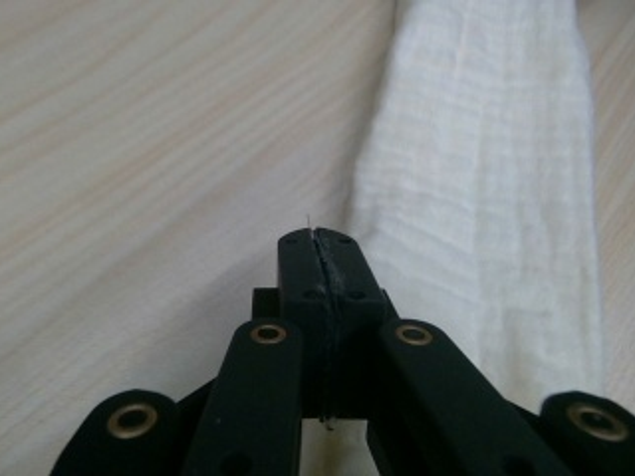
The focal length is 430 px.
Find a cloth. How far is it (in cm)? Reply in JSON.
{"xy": [473, 213], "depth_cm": 14.5}
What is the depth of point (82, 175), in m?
0.15
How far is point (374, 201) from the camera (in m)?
0.15
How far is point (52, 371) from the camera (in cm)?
12.1
